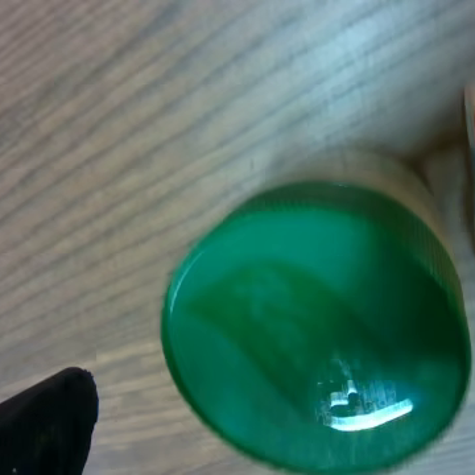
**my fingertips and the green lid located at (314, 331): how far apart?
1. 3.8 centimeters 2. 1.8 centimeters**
2. 1.8 centimeters

